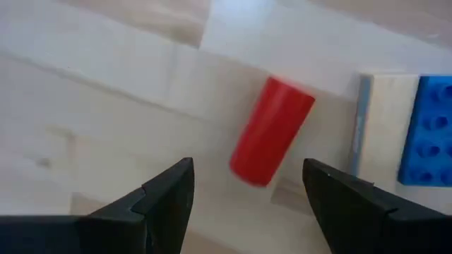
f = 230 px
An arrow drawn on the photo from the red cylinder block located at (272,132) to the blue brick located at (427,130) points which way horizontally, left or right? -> right
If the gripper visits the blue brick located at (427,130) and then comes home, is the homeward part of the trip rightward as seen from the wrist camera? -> no
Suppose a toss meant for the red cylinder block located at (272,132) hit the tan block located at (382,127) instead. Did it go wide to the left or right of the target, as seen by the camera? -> right
